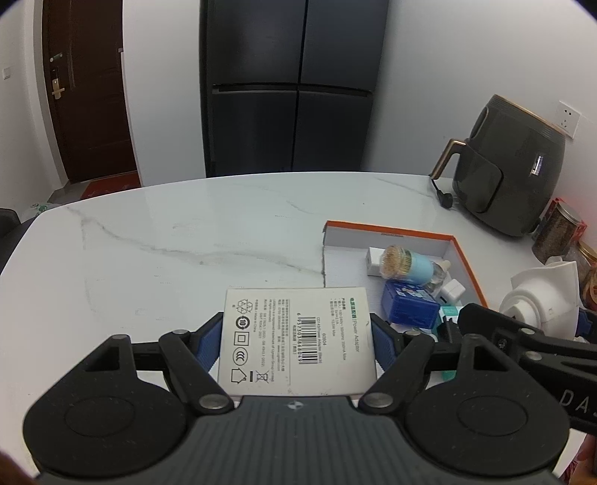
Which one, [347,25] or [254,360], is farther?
[347,25]

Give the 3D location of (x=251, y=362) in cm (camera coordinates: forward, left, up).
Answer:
(11.7, 2.1, -4.7)

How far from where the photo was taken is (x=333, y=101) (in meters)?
1.190

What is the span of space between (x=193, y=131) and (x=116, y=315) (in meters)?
1.046

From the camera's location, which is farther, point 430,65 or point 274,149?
point 274,149

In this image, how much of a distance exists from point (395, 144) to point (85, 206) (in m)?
1.284

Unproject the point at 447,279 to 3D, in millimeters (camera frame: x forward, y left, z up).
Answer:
(408, -242, -38)

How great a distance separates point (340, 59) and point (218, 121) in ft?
2.099

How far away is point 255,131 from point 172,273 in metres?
1.038

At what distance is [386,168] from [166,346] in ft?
4.737

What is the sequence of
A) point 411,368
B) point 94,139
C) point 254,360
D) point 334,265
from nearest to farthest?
1. point 411,368
2. point 254,360
3. point 334,265
4. point 94,139

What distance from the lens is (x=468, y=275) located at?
0.365m

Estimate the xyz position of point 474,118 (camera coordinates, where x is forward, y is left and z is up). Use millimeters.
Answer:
(739, -610, 474)

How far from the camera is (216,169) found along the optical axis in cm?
130.1

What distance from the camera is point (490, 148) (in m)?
0.449

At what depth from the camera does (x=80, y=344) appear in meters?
0.269

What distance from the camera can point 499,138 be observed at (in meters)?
0.425

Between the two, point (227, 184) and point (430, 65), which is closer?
point (227, 184)

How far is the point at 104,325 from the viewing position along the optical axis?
29.7 cm

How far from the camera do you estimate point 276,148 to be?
1.300 meters

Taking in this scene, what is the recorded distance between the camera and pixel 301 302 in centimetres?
13.4

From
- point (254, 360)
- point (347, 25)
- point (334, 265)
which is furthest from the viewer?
point (347, 25)

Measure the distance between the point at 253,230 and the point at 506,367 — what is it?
423 mm
